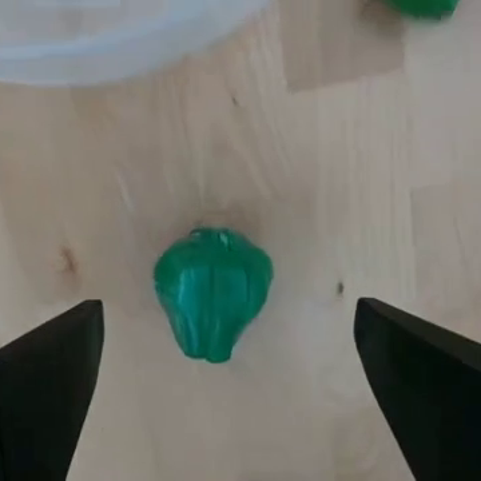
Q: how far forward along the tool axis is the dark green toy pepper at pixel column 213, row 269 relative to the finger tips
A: 2.4in.
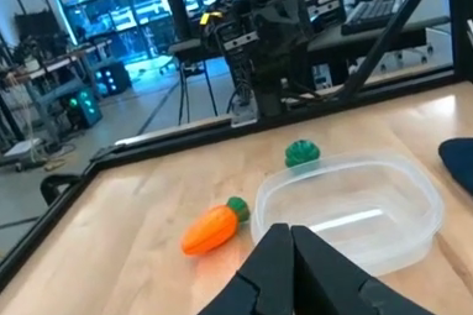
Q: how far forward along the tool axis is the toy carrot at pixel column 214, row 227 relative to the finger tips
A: 11.9in.
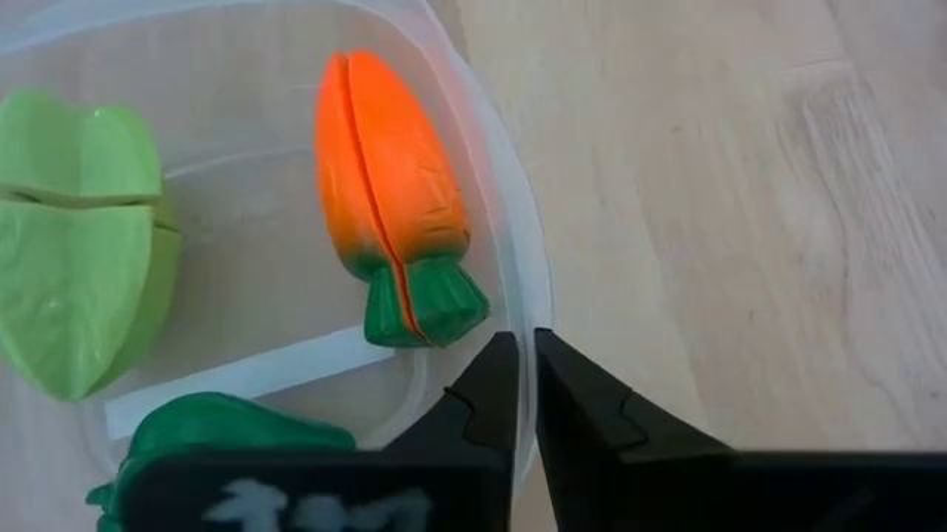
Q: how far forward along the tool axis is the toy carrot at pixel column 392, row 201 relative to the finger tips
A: 0.7in.
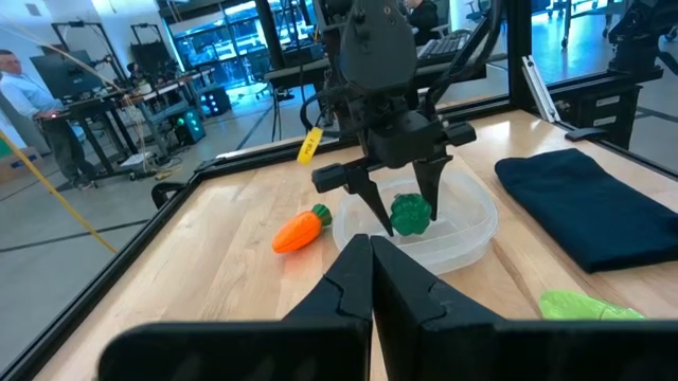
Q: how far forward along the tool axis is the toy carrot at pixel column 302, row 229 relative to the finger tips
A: 12.0in.
